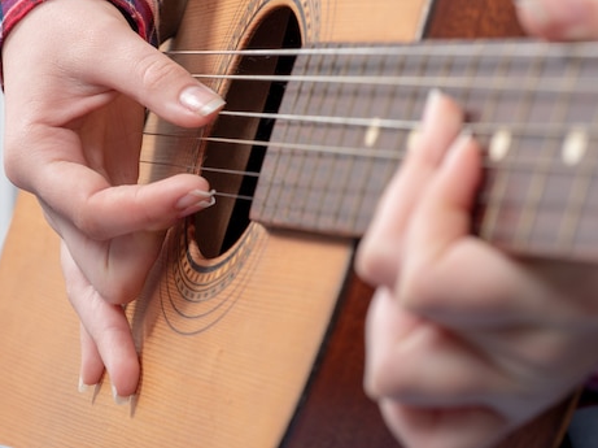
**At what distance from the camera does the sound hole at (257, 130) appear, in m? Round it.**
0.55

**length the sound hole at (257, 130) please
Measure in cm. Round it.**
10

